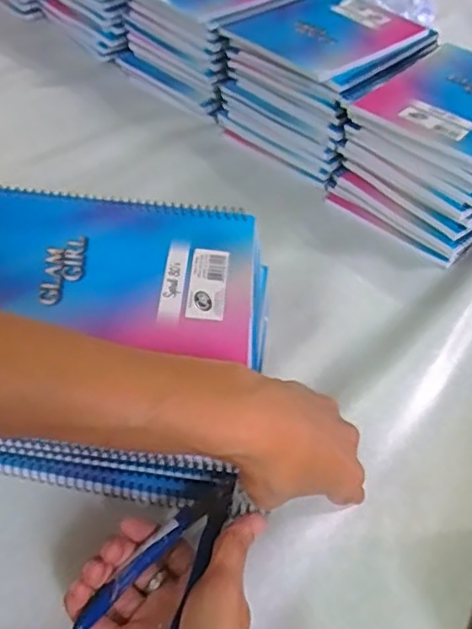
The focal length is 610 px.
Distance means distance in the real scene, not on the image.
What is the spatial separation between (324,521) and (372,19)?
594mm

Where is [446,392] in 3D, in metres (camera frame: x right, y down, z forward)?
(0.170, 0.063, 0.488)

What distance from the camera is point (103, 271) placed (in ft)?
1.300

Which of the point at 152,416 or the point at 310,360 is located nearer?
the point at 152,416

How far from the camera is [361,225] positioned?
639mm

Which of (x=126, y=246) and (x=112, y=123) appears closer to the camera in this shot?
(x=126, y=246)

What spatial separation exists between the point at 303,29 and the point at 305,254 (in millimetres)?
273

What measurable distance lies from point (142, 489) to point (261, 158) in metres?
0.431

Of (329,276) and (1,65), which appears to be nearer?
(329,276)

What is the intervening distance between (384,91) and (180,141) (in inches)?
9.73

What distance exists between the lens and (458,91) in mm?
610

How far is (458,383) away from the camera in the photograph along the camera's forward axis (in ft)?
1.626

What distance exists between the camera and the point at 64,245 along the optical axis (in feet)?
1.338

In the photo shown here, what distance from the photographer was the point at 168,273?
1.306 ft

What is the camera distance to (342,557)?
0.395 m

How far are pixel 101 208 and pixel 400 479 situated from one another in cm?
28.8

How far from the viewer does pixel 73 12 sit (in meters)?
0.846

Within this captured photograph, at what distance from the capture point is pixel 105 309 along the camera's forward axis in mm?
378

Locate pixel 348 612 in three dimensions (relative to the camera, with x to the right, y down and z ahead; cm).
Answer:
(6.9, 18.4, 37.5)

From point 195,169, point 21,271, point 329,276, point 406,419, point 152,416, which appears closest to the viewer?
point 152,416

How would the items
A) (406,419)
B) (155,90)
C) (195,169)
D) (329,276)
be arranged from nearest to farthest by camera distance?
1. (406,419)
2. (329,276)
3. (195,169)
4. (155,90)

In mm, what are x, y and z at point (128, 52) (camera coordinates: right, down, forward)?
(-142, -346, 802)

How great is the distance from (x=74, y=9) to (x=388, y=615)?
0.824 m
